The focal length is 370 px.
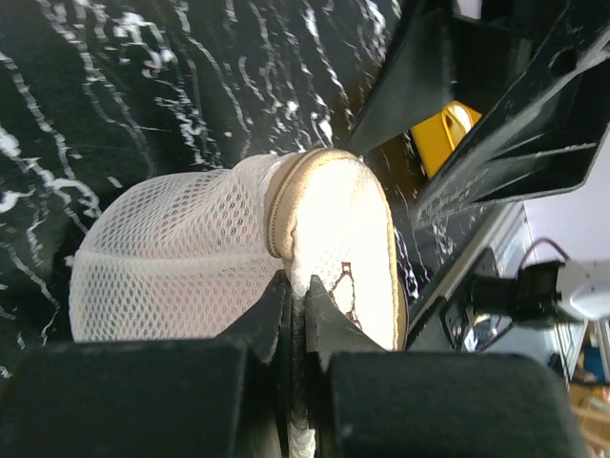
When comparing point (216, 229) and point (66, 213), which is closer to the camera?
point (216, 229)

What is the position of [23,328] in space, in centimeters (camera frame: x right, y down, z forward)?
(-16.8, 5.7, 21.8)

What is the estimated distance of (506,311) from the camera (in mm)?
534

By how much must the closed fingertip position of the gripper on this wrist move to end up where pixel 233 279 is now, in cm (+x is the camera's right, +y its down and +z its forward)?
(-3.0, 0.1, 1.5)

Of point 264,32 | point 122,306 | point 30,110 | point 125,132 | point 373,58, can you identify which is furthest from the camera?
point 373,58

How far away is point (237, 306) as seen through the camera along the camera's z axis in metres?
0.161

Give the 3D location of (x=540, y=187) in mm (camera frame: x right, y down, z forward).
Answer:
(107, -21, 168)

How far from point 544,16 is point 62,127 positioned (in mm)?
269

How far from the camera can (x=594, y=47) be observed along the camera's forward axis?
121 millimetres

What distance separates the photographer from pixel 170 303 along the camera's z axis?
0.597 feet

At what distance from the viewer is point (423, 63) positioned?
20.9 cm

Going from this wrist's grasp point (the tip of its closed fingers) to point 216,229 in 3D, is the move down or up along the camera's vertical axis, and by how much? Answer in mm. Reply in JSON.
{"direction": "up", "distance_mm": 21}

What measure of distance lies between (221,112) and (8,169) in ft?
0.512

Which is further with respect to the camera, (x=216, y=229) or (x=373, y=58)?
(x=373, y=58)

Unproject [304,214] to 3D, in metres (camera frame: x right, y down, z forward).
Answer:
(-0.001, -0.006, 0.130)

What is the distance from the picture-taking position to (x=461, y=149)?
0.151m

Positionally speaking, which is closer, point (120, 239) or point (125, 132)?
point (120, 239)

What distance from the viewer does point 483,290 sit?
0.560m

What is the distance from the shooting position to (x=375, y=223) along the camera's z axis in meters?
0.206

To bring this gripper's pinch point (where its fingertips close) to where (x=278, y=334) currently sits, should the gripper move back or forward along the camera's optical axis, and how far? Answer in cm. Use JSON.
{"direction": "back", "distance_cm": 6.5}

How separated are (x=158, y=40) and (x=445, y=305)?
480mm

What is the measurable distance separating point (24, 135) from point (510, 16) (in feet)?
0.900

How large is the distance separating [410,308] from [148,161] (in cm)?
36.9

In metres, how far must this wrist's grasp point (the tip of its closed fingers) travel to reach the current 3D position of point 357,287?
0.048

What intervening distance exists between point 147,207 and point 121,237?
0.023m

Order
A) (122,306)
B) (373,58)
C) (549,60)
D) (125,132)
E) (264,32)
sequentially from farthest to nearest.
(373,58)
(264,32)
(125,132)
(122,306)
(549,60)

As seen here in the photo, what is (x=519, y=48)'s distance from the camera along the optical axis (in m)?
0.174
